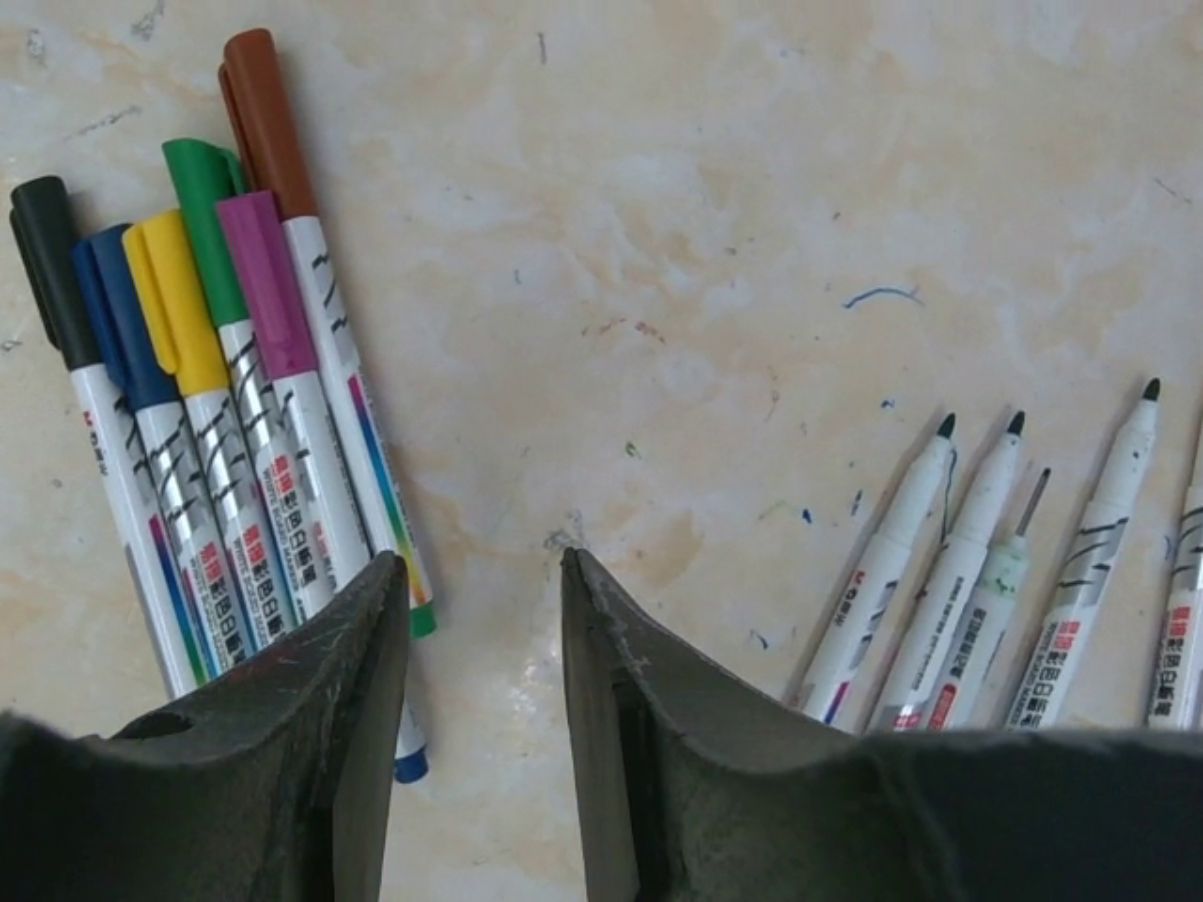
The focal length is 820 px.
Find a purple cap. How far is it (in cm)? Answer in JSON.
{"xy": [250, 220], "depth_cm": 17.4}
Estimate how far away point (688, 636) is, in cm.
20.6
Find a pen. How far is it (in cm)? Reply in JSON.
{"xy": [1108, 512], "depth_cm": 20.8}
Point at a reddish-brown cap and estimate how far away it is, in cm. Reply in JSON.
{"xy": [250, 70], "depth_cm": 17.7}
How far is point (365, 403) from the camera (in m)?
0.185
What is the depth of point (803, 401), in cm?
20.5
